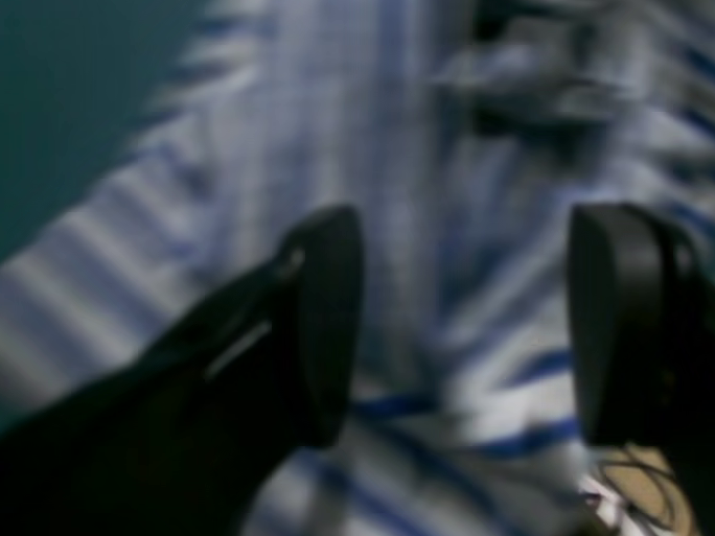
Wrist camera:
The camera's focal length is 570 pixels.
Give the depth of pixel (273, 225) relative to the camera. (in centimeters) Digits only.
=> 18.7
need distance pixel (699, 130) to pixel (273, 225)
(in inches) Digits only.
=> 5.4
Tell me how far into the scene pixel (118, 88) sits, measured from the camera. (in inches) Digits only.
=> 8.2
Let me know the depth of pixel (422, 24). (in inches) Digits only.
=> 6.9
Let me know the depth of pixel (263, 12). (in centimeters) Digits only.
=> 19.9
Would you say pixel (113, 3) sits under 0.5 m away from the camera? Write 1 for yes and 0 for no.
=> 1
